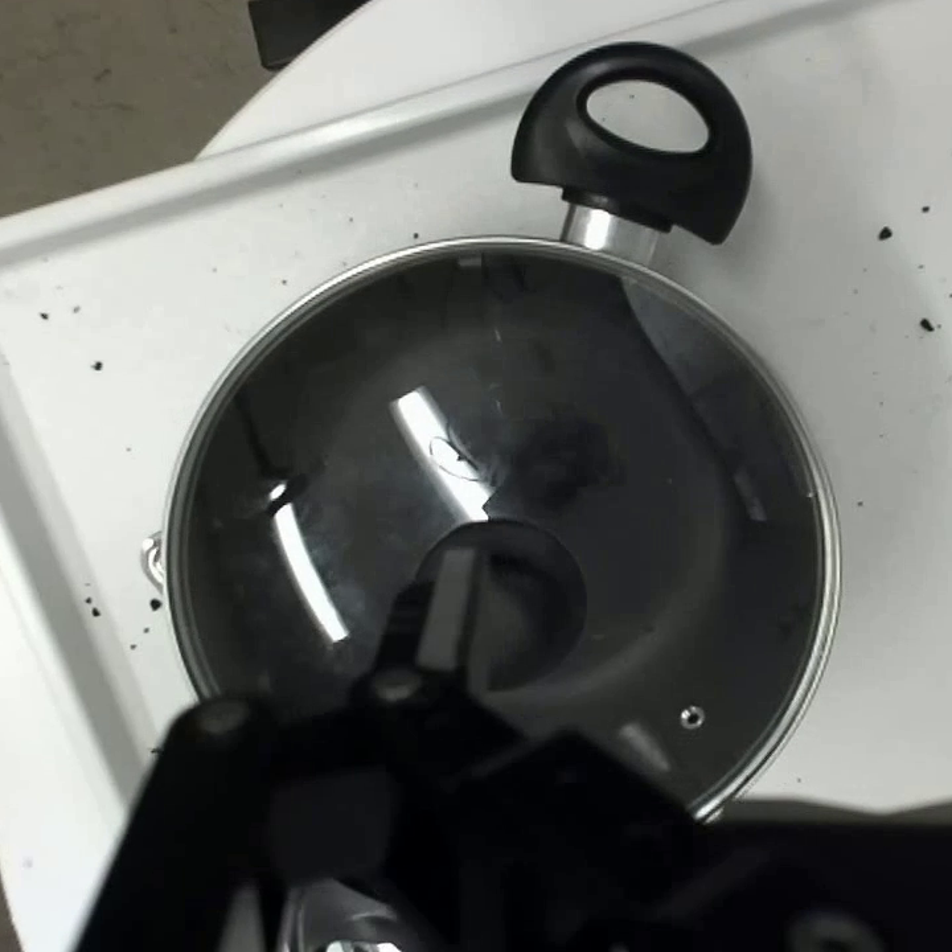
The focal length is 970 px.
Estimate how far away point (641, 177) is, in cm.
32.5
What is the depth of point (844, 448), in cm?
44.7
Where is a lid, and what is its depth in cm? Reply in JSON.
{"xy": [504, 385], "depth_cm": 43.2}
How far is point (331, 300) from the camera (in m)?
0.37
